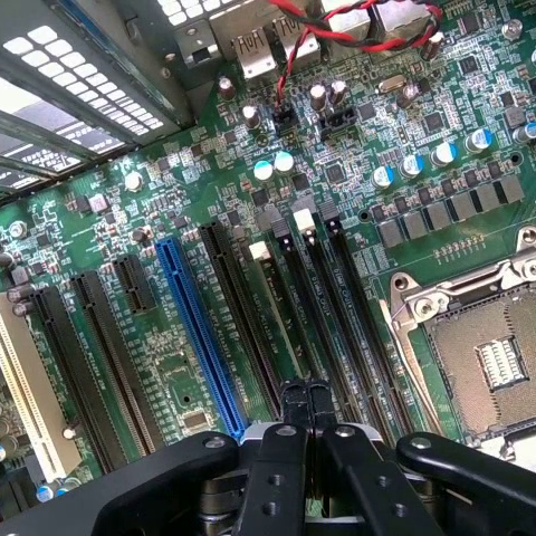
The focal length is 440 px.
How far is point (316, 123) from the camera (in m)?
0.186
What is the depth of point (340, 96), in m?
0.176
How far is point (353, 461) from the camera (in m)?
0.091
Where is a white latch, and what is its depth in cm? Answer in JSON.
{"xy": [259, 251], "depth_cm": 17.0}
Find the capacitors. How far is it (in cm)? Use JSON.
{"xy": [284, 162], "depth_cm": 17.9}
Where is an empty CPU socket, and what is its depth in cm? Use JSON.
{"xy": [488, 364], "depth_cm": 18.6}
